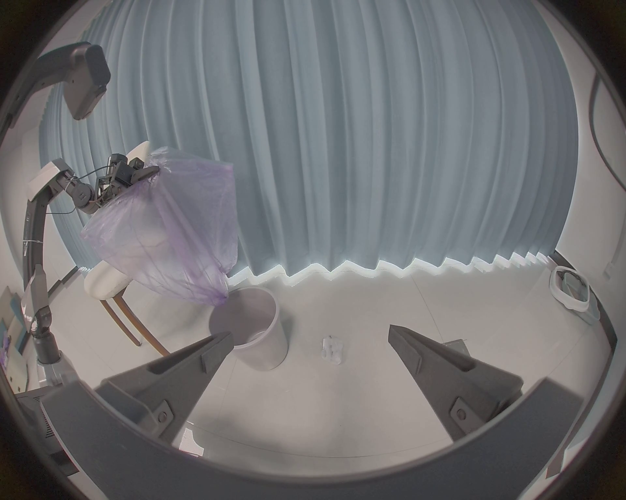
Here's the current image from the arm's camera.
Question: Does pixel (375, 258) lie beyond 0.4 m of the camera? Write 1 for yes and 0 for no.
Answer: 1

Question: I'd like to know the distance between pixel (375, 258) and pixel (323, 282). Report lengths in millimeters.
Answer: 291 mm

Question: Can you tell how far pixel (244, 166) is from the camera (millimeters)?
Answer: 640 mm

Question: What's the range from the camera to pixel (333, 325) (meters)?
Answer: 0.637 m

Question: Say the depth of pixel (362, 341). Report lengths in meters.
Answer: 0.566 m

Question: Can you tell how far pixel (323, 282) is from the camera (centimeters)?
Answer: 83.8 cm

